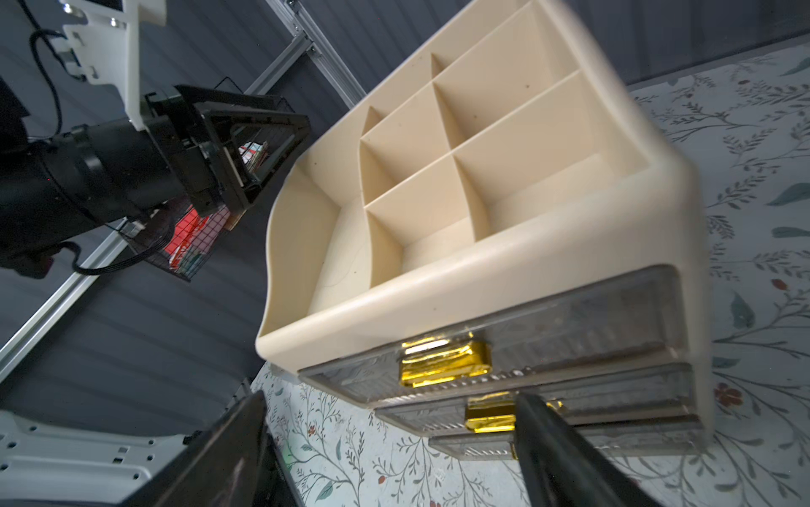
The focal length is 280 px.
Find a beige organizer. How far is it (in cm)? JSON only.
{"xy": [496, 187], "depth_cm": 16.1}
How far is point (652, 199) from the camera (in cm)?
7.5
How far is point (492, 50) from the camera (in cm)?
16.7
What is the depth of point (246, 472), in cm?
8.1
